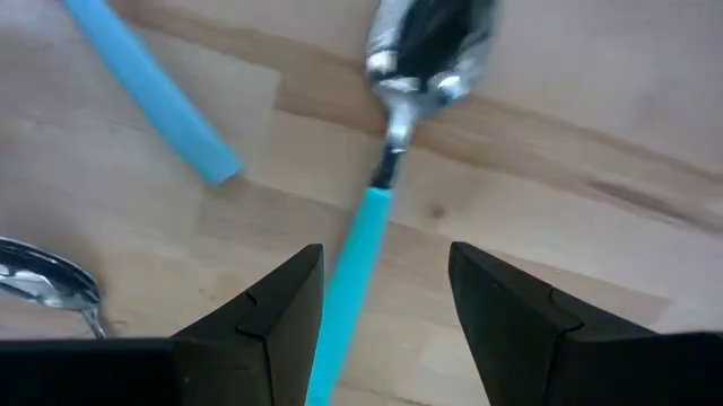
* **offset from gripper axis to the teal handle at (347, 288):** left by 2 centimeters, down by 3 centimeters
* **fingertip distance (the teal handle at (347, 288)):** 5 centimeters
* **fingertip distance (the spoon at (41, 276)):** 14 centimeters
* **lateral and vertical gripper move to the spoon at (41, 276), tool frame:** left by 13 centimeters, down by 2 centimeters
